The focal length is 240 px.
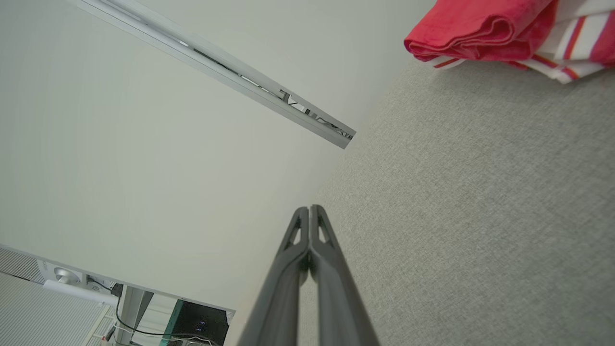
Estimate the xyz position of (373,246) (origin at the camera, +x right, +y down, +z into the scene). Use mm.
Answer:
(64, 73, 230)

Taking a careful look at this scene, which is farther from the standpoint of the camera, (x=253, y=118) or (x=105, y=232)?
(x=105, y=232)

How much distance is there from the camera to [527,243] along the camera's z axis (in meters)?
0.13

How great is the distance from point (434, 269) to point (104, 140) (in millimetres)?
873

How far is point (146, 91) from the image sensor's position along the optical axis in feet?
2.04

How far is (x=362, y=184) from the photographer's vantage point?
0.30 metres

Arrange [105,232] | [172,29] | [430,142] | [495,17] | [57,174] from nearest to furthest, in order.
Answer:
[495,17]
[430,142]
[172,29]
[57,174]
[105,232]

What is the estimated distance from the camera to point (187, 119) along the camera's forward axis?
0.67 m

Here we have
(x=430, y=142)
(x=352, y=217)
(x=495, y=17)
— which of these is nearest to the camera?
(x=495, y=17)

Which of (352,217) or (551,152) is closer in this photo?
(551,152)

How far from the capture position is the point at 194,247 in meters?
0.90

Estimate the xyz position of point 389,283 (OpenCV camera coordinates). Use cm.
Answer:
(6.8, 9.3, 19.6)

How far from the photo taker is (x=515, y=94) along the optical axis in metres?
0.17

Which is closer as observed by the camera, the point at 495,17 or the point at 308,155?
the point at 495,17

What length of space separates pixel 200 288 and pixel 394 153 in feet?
3.54

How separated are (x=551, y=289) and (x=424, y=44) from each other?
0.19 metres

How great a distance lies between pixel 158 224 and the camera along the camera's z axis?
83.6 cm

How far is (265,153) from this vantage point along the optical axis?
72.6 centimetres

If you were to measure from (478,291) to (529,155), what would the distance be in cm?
9.1

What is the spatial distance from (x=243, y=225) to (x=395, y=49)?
727mm

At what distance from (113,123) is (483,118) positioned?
0.84m

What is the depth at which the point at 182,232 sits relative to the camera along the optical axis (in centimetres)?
86.1

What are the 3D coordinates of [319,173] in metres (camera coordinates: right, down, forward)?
(0.040, 0.005, 0.764)
